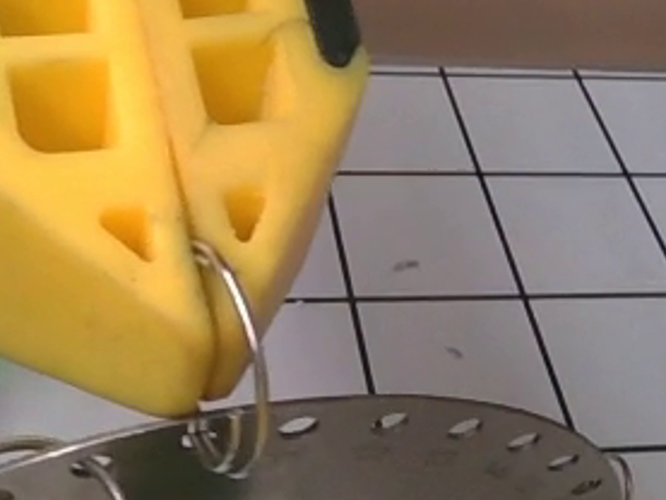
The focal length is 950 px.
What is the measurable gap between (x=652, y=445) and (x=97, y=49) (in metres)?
0.459

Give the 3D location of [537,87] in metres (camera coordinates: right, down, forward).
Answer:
(0.141, -0.113, 0.688)

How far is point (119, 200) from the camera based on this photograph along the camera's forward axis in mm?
90

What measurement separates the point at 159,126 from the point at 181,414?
0.098ft

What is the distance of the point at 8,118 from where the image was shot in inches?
3.51

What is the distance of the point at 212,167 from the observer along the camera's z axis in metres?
0.096

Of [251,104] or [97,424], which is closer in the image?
[251,104]

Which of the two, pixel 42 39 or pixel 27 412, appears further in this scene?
pixel 27 412

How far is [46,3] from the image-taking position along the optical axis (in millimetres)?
98

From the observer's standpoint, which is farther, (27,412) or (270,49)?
(27,412)

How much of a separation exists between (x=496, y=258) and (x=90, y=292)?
0.493 meters

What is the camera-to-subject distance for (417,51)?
2.453 ft

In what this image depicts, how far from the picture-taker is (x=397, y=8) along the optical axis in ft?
2.366

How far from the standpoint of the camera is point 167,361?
92 mm

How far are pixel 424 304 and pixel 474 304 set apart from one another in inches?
1.15

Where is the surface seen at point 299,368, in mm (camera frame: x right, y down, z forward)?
(-18, 62, 490)

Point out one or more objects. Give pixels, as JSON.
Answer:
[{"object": "keyring", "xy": [260, 390]}]

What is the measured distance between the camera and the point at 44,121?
0.096 m
